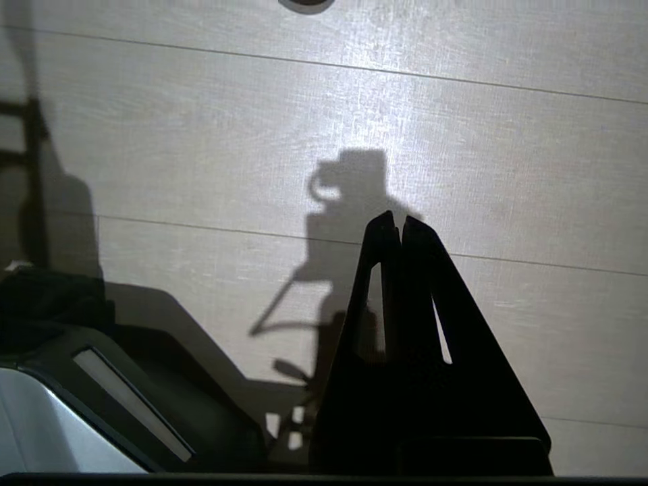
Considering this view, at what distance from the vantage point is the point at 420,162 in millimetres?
483

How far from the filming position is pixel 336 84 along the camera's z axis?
0.479 metres

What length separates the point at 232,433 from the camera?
0.494 meters

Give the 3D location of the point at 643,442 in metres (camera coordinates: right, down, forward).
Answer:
(0.403, 0.252, 0.506)

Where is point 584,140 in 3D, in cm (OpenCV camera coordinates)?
(29.2, -11.6, 46.1)

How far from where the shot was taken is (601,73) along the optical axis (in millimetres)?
448

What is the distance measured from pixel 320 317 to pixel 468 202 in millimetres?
219

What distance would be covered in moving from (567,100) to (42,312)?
0.587 m

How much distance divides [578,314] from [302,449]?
381mm

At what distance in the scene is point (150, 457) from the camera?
1.023ft

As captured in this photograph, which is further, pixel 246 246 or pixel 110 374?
pixel 246 246

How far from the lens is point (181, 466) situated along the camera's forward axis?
33.4 cm

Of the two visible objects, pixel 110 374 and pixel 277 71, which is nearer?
pixel 110 374

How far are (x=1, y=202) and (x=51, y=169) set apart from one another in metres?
0.073

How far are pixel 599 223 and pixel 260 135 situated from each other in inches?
15.74

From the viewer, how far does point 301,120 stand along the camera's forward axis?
0.489 m

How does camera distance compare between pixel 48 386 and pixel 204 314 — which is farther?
pixel 204 314

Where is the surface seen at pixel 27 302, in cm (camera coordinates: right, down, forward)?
(-29.3, 5.9, 45.9)

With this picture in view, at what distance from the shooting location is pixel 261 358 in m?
0.537

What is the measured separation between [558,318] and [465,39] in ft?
1.110

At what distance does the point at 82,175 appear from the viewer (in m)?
0.522
